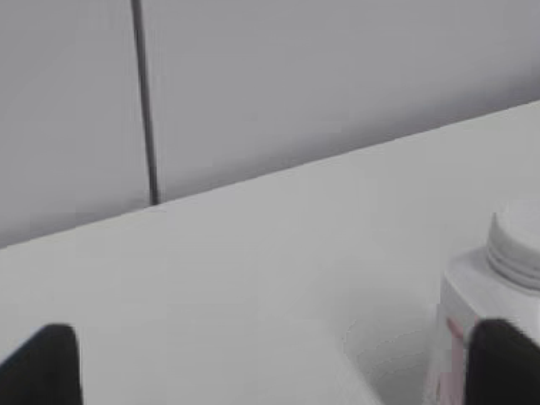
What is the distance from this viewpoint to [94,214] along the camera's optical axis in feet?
1.513

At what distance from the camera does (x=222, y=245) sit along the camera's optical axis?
0.408 m

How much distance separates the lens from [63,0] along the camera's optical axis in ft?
1.283

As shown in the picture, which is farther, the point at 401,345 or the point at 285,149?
the point at 285,149

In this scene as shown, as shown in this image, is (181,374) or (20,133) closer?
(181,374)

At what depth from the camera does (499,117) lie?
0.508 m

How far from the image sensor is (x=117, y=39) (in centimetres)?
42.0

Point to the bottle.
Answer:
(460,347)

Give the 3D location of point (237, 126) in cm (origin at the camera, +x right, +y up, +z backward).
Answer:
(-2.3, 5.3, -48.4)

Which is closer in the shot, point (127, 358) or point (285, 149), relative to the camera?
point (127, 358)

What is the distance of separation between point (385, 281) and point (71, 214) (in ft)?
0.680

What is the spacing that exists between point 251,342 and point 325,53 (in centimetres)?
23.1

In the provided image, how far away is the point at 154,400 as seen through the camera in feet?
1.070

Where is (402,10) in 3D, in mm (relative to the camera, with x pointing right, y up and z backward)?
(96, 139, -505)

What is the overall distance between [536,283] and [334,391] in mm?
128

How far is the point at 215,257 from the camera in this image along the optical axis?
401mm

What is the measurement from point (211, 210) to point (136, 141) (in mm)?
71

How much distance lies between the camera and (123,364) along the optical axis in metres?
0.343
